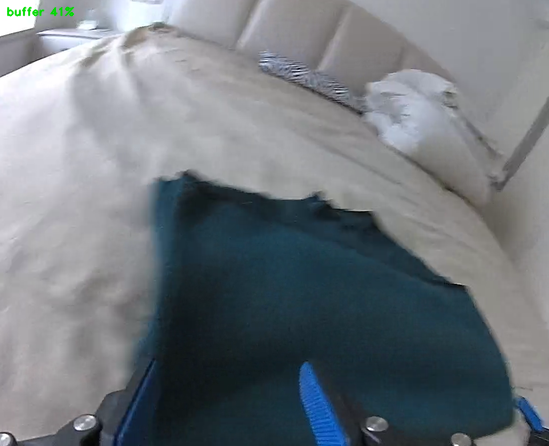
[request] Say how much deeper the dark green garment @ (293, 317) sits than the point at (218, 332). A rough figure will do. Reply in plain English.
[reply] Subtracting the depth of the point at (218, 332) from that of the dark green garment @ (293, 317) gives 4 centimeters.
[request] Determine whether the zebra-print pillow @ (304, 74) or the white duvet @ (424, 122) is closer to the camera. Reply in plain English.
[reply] Measured from the camera, the closer of the zebra-print pillow @ (304, 74) and the white duvet @ (424, 122) is the white duvet.
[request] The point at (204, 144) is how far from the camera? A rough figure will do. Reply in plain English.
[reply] The point at (204, 144) sits 39 centimeters from the camera.
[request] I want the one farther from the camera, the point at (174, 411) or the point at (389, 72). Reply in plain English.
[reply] Seen from the camera, of the point at (174, 411) and the point at (389, 72) the further one is the point at (389, 72).
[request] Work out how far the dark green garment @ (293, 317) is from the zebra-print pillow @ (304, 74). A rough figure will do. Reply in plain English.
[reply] Straight-line distance, the dark green garment @ (293, 317) to the zebra-print pillow @ (304, 74): 144 centimeters.
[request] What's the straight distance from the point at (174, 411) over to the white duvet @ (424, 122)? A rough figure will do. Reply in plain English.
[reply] The point at (174, 411) and the white duvet @ (424, 122) sit about 126 centimeters from each other.
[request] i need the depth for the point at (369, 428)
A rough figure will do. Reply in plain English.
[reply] The distance between the lens and the point at (369, 428) is 7 centimeters.
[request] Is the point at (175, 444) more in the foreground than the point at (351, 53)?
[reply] Yes
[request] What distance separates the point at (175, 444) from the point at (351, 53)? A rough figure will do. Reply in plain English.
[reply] A string stretched from the point at (175, 444) to the point at (351, 53) would measure 190 centimeters.
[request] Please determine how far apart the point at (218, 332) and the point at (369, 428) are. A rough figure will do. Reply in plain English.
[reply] The segment joining the point at (218, 332) and the point at (369, 428) has a length of 12 centimeters.
